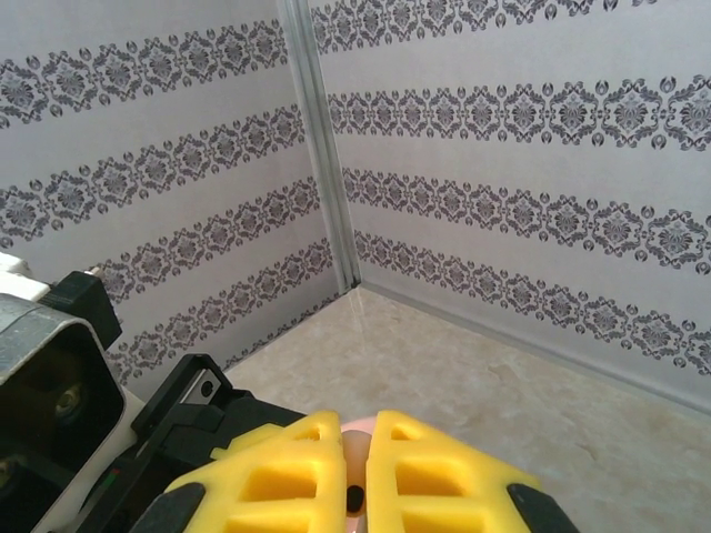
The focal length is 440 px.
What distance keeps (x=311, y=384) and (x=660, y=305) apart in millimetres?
481

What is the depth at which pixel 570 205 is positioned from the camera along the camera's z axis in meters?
0.549

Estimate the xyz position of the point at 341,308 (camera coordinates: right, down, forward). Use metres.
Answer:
(-0.028, 0.072, 0.853)

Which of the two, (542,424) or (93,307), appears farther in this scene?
(542,424)

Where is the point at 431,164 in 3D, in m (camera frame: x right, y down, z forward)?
(0.119, -0.166, 0.684)

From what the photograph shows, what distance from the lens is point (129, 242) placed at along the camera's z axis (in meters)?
0.651

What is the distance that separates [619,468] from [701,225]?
275 millimetres

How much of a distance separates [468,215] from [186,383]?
58.1 centimetres

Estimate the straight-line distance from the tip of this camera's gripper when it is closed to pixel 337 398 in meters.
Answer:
0.572

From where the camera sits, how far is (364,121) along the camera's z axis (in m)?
0.747

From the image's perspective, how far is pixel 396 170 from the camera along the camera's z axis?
0.745 m

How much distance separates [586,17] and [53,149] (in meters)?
0.647

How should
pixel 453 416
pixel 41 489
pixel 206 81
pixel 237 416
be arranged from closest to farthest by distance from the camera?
pixel 41 489 < pixel 237 416 < pixel 453 416 < pixel 206 81

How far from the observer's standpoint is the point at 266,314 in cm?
85.8

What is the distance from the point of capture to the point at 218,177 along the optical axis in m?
0.721

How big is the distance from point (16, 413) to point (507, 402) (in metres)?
0.582

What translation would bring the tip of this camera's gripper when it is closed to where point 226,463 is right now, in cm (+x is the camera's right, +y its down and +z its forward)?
(-2.1, -0.4, -2.4)

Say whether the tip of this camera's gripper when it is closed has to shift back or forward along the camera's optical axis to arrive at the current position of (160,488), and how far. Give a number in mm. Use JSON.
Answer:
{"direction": "forward", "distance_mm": 33}

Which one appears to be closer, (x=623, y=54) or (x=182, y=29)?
(x=623, y=54)

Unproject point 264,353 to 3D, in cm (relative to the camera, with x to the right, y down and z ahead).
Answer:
(-15.9, 14.5, 76.6)

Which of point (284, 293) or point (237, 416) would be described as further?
point (284, 293)

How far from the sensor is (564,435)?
520 millimetres

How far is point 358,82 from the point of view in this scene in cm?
72.0

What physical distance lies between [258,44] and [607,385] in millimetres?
729

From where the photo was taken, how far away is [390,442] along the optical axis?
0.077 meters

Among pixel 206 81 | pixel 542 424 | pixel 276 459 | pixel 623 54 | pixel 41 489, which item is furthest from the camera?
pixel 206 81

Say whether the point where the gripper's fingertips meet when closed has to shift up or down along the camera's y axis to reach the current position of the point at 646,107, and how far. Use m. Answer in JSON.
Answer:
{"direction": "up", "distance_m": 0.204}
